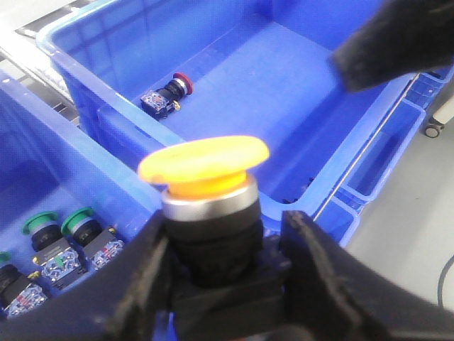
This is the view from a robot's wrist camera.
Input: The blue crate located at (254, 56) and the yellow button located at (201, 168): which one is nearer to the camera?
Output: The yellow button.
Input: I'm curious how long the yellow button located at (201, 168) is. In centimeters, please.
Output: Around 3.3 centimeters.
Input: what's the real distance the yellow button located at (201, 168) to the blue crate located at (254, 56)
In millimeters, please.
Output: Around 557 millimeters.
